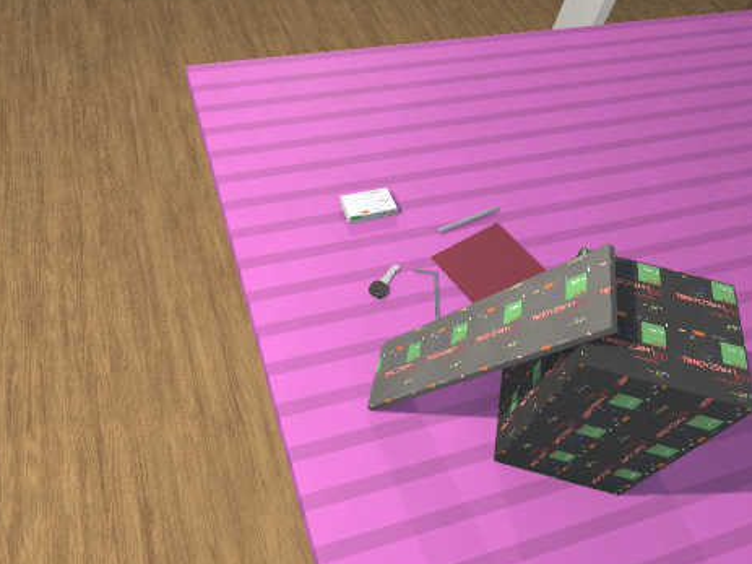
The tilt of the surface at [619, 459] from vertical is 0°.
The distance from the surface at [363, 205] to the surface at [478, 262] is 0.14 meters.
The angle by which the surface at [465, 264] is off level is 0°.
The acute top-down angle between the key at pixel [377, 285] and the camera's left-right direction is 58°.
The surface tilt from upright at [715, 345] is 90°.
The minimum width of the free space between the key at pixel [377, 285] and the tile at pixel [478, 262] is 0.04 meters.
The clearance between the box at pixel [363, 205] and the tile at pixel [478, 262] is 0.07 meters.
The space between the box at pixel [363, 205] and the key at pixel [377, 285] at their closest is 0.06 meters.
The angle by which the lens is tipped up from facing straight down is 37°.
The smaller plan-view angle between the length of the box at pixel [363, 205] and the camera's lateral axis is 21°.
